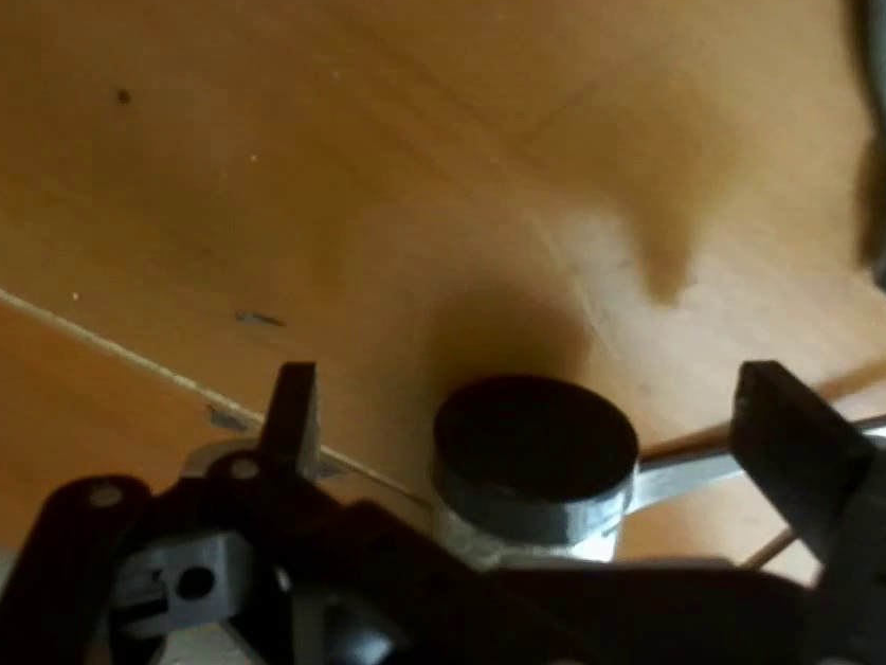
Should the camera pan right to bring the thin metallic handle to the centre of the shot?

yes

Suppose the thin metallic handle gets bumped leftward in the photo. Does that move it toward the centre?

yes

